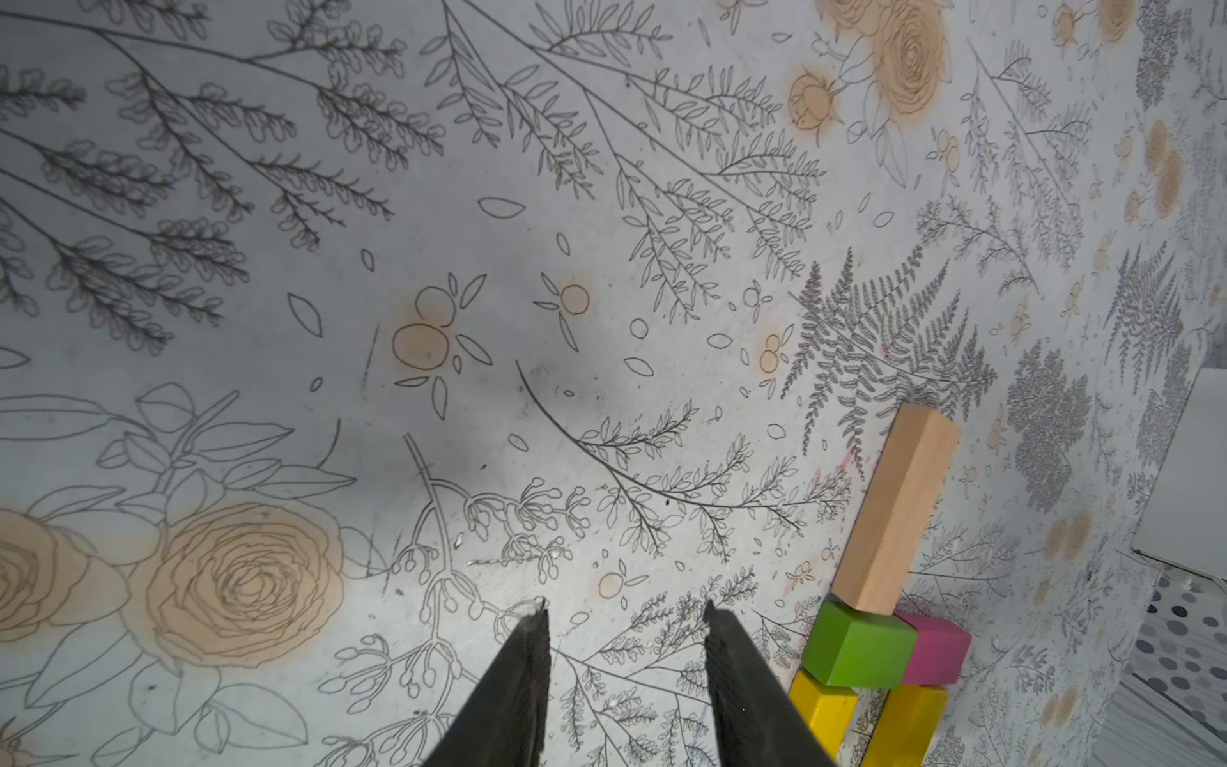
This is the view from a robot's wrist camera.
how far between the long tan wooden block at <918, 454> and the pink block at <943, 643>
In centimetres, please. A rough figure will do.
about 12 cm
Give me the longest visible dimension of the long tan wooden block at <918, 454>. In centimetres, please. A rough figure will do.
about 9 cm
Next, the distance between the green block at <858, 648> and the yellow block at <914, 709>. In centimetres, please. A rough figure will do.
about 9 cm
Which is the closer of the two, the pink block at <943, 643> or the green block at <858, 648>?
the green block
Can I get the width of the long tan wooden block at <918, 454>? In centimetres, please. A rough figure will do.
about 3 cm
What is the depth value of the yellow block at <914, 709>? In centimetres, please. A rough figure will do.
about 23 cm
